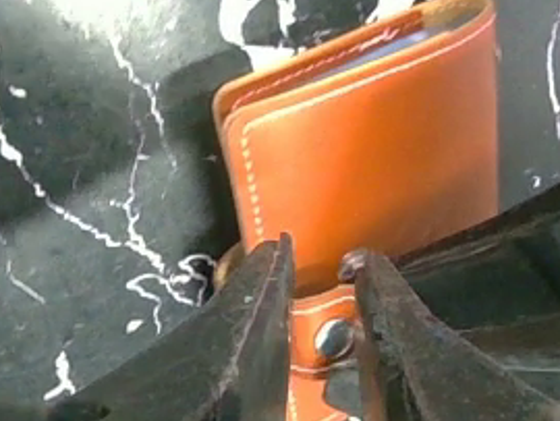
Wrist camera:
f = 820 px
Q: Estimate the distance between the camera and the spot at (558, 384).
[A] 6.1 inches
[B] 2.8 inches
A: A
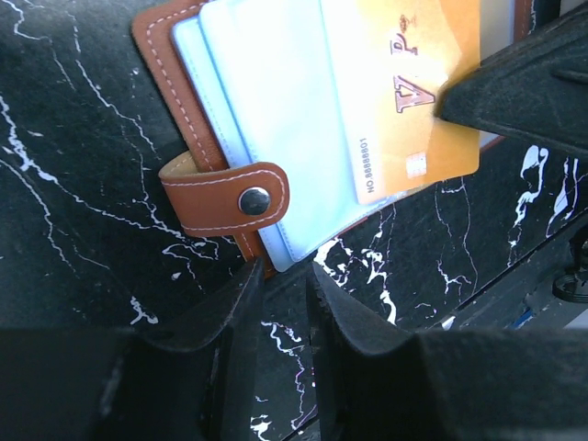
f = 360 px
Q: Estimate the distance between the camera and the spot at (316, 206).
[A] 5.4 inches
[B] 2.6 inches
A: A
